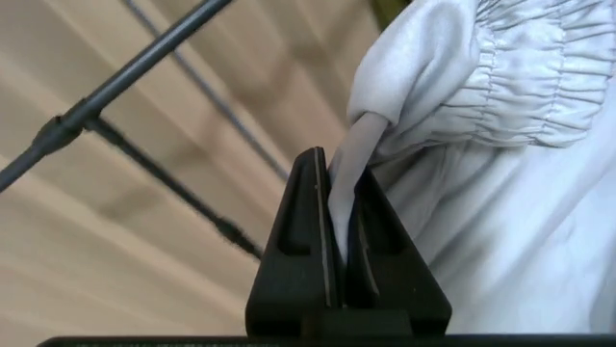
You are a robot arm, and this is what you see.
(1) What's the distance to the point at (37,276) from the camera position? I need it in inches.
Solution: Estimated at 32.5 inches.
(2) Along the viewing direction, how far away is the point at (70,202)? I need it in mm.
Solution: Depth: 742 millimetres.
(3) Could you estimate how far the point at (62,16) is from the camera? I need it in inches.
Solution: That's 23.5 inches.
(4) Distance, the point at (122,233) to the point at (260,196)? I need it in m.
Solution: Around 0.378 metres.
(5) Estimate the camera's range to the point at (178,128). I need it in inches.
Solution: Close to 30.8 inches.
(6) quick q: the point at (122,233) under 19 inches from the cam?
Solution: no
